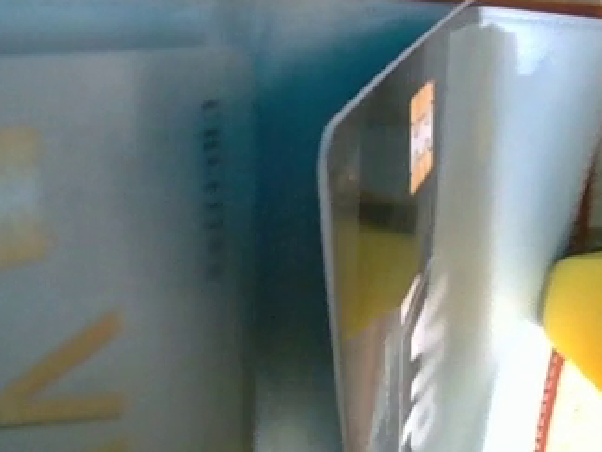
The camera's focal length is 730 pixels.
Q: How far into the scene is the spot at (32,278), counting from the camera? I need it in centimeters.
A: roughly 7.6 centimeters
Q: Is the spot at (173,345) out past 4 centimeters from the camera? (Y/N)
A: Y
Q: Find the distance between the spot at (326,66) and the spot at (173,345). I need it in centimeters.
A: roughly 4.0 centimeters
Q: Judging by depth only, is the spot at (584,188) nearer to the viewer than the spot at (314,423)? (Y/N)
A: N
